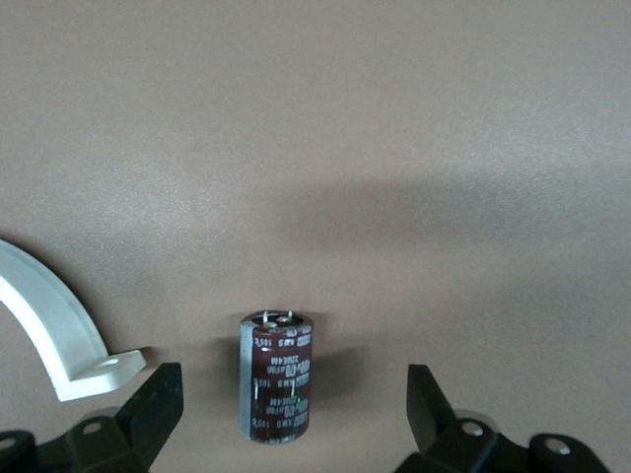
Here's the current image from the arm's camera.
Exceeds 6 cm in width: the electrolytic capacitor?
no
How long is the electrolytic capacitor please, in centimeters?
5.3 cm
